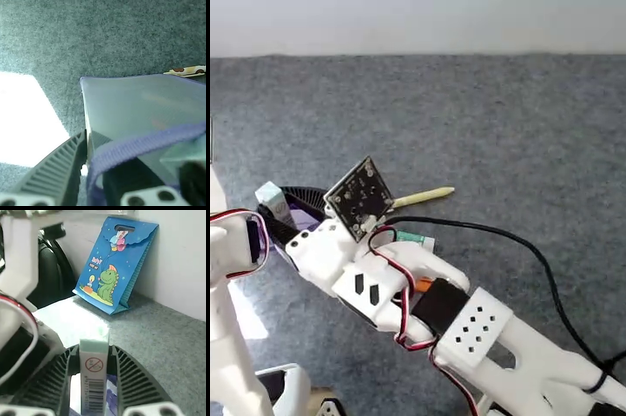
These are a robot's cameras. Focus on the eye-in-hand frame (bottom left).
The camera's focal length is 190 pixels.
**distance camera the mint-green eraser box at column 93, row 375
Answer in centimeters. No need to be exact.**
I'd say 13 centimeters.

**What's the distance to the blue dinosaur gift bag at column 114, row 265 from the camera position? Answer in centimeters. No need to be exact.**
51 centimeters from the camera.

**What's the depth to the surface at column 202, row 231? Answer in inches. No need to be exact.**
Approximately 15 inches.

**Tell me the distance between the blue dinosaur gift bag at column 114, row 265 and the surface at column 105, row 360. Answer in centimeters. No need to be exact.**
Best guess: 42 centimeters.

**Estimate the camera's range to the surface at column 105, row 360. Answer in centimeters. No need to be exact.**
12 centimeters or so.

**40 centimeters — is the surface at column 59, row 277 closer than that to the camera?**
No

